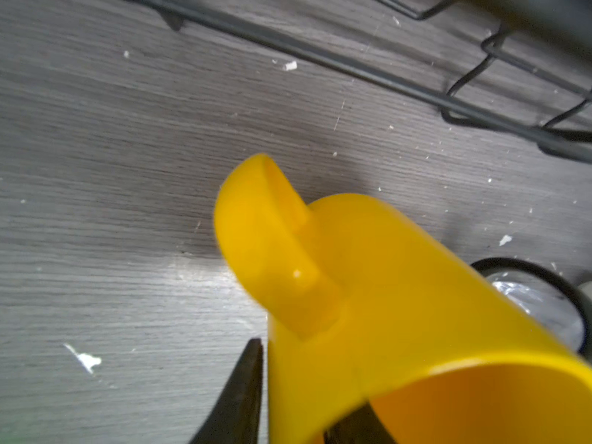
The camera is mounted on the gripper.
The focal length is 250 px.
Of the spot at <89, 337> and the spot at <29, 59>, which is a longer way from the camera? -> spot at <89, 337>
Distance of the spot at <89, 337> relative to the spot at <29, 59>, in centimetres? Digits only. -> 12
I'd like the distance from the camera to the spot at <13, 412>. (in centimetres) Digits only. -> 13
Distance from the spot at <439, 213> to the spot at <233, 154>, in centimetres? Digits only. -> 13
From this vantage point, how far off is the spot at <233, 154>, in centimetres? Digits only. -> 12
Which one is more distant from the lens: the spot at <439, 213> or the spot at <441, 39>? -> spot at <439, 213>
Please tell me the depth of the spot at <200, 326> as seen from the camera. (in centimetres) Digits only. -> 14
